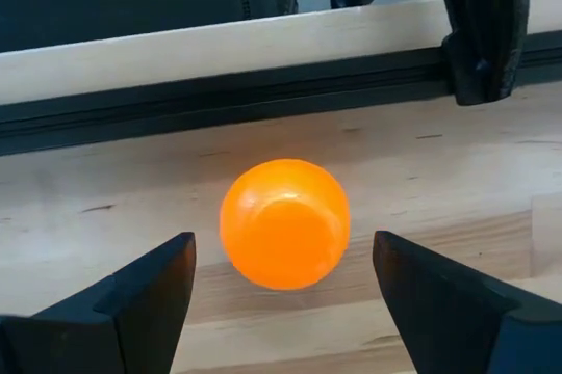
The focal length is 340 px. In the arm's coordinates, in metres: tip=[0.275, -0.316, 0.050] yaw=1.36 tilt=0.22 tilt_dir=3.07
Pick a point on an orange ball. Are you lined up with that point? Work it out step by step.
Orange ball: pixel (285, 222)
Going straight down, the gripper lands at: (285, 239)
Error right in the picture ≈ 0.000 m
Error up in the picture ≈ 0.005 m
Picture right, in the arm's axes = (cos(yaw), sin(yaw)) = (cos(1.36), sin(1.36)) = (0.209, 0.978)
Picture up, in the arm's axes = (-sin(yaw), cos(yaw)) = (-0.978, 0.209)
Move = error right × picture right + error up × picture up = 0.000 × (0.209, 0.978) + 0.005 × (-0.978, 0.209) = (-0.005, 0.001) m
Goal = tip + move = (0.275, -0.316) + (-0.005, 0.001) = (0.270, -0.315) m
Length of the move = √((-0.005)² + 0.001²) = 0.005 m
Lined up (within 0.02 m)? 0.005 < 0.02, so yes
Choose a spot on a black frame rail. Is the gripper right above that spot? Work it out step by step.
Black frame rail: pixel (228, 99)
Going straight down, the gripper lands at: (285, 239)
Error right in the picture ≈ -0.023 m
Error up in the picture ≈ 0.051 m
Picture right, in the arm's axes = (cos(yaw), sin(yaw)) = (cos(1.36), sin(1.36)) = (0.209, 0.978)
Picture up, in the arm's axes = (-sin(yaw), cos(yaw)) = (-0.978, 0.209)
Move = error right × picture right + error up × picture up = -0.023 × (0.209, 0.978) + 0.051 × (-0.978, 0.209) = (-0.055, -0.012) m
Goal = tip + move = (0.275, -0.316) + (-0.055, -0.012) = (0.220, -0.328) m
Length of the move = √((-0.055)² + (-0.012)²) = 0.056 m
Lined up (within 0.02 m)? 0.056 ≥ 0.02, so no
